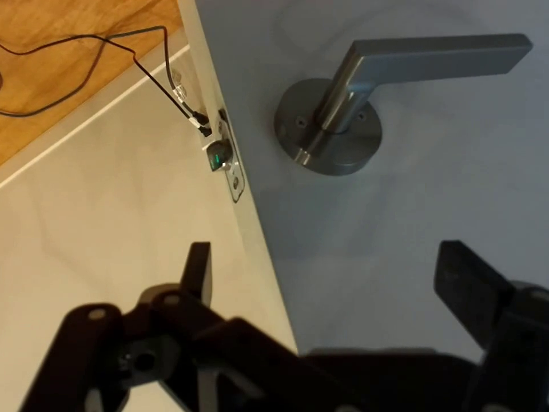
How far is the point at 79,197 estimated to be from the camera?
1348 mm

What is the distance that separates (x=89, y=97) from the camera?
1.44m

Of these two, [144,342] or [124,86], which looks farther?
[124,86]

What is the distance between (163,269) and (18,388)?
0.68 metres

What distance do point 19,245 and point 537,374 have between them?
1.70 metres

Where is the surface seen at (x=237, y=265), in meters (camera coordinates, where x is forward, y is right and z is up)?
(0.993, -0.089, -0.141)

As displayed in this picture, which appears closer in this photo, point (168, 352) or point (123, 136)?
point (168, 352)

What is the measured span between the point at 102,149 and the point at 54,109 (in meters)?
0.29

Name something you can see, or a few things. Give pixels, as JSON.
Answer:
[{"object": "lever handle", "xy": [390, 64]}]

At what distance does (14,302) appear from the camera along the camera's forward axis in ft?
4.57

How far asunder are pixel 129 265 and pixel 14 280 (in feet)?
1.92

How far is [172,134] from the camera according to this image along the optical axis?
1.21 meters

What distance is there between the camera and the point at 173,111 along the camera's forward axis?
4.028 ft

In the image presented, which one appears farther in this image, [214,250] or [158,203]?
[158,203]

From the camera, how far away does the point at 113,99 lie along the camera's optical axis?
54.40 inches

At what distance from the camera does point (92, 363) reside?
88 mm

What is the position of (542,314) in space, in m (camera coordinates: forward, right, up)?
(0.112, 0.068, -0.028)

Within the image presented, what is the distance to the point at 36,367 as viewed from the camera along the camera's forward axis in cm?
125.5
